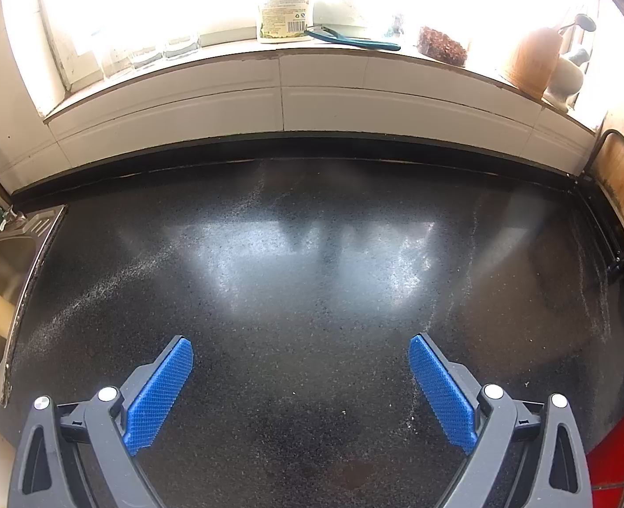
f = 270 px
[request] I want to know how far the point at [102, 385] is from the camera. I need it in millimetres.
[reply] 206
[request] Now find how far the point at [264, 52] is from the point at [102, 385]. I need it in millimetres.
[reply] 442
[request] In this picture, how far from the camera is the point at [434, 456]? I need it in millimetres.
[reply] 184
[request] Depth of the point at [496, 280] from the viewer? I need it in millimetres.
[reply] 288
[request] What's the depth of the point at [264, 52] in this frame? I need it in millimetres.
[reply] 273
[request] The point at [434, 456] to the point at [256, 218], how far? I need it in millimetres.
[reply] 335
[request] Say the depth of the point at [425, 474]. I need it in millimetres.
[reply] 174
